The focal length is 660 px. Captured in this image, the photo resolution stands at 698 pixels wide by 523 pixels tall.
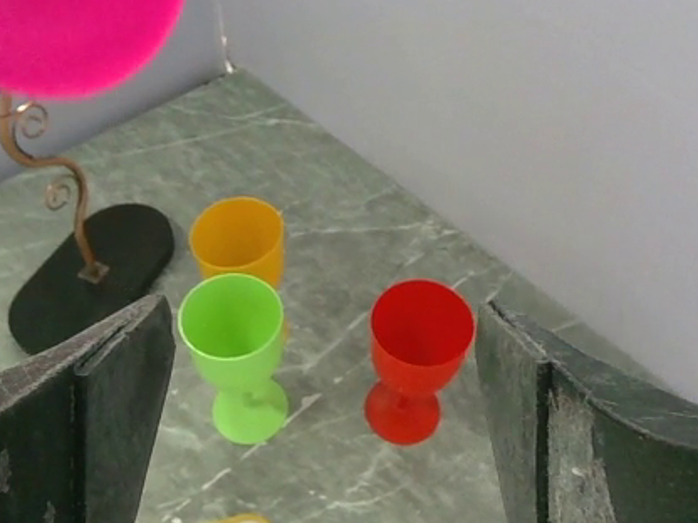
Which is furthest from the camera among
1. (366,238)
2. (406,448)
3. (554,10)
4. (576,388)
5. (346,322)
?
(366,238)

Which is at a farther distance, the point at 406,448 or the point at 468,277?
the point at 468,277

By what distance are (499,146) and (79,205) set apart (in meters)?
0.438

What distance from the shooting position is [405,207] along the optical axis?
83.7 cm

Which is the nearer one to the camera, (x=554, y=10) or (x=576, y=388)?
(x=576, y=388)

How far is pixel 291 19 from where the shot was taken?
2.782 ft

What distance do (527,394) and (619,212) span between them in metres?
0.551

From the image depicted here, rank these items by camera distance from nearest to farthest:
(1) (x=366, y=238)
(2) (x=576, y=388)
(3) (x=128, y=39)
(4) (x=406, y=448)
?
(2) (x=576, y=388) → (3) (x=128, y=39) → (4) (x=406, y=448) → (1) (x=366, y=238)

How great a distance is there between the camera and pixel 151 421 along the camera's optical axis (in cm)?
13.3

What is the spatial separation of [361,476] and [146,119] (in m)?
0.590

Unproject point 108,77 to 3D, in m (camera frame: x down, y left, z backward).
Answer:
(-0.056, 0.073, -0.197)

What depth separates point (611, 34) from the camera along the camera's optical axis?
1.703 feet

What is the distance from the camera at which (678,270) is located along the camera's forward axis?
0.598 m

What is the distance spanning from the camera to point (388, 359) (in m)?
0.521

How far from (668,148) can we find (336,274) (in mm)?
378

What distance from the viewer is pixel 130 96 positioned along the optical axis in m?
0.951

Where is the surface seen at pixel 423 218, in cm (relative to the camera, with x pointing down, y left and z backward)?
(-5.4, -9.3, -82.6)

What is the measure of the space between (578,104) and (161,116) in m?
0.597

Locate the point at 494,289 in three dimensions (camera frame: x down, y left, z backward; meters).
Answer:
(0.031, -0.167, -0.761)

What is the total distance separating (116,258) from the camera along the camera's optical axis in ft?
2.474

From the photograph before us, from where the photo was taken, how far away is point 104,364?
0.345 ft

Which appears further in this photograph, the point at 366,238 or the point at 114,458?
the point at 366,238

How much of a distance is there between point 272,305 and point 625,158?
333mm
